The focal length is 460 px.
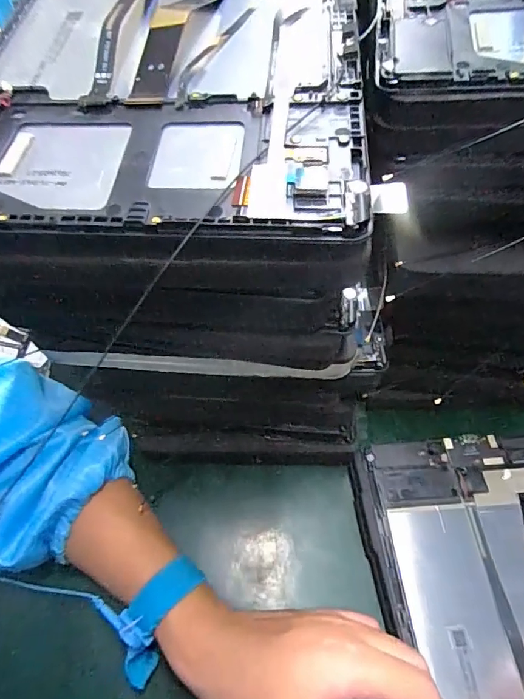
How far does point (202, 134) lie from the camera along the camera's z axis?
0.470 ft

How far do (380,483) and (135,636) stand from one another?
0.177m

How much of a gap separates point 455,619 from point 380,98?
11.27 inches

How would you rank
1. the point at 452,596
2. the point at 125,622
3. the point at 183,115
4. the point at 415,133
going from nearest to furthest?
the point at 183,115, the point at 415,133, the point at 125,622, the point at 452,596

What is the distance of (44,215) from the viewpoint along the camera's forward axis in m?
0.126

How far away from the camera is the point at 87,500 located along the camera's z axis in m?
0.279

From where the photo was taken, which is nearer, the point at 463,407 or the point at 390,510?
the point at 390,510

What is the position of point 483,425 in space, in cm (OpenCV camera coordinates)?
(15.5, 5.2, 34.3)

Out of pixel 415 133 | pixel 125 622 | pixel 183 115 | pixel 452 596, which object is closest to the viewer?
pixel 183 115

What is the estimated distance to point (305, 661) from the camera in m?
0.240

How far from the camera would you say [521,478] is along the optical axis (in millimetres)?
332

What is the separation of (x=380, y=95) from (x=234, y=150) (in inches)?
2.57

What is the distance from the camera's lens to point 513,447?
13.40 inches

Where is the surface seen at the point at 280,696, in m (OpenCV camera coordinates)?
(0.007, 0.169, 0.235)

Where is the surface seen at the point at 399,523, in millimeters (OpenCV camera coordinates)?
(87, 112, 313)

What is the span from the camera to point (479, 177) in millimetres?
188

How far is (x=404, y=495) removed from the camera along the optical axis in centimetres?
32.0

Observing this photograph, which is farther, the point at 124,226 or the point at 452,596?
the point at 452,596

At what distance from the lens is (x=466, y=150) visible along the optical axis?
0.586 feet

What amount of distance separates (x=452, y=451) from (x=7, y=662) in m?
0.330

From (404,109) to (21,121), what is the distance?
0.446 ft

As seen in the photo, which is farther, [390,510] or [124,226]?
[390,510]

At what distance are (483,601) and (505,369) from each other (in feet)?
0.487
